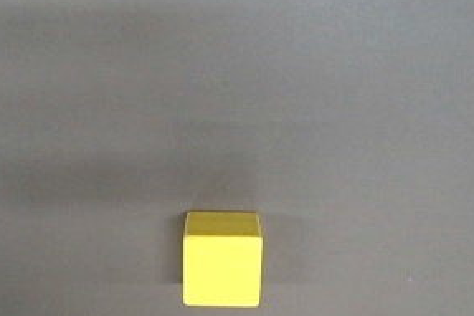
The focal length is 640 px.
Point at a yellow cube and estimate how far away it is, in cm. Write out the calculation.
Pixel: (223, 240)
Edges: (222, 212), (222, 306)
Apparent size = 306 - 212 = 94 px
Actual size ≈ 6.3 cm
Distance from the camera = focal length * actual size / apparent size = 640 * 6.3 / 94 = 42.9 cm
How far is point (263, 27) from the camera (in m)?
0.410
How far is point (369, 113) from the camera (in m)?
0.424
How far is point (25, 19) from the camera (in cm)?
41.2
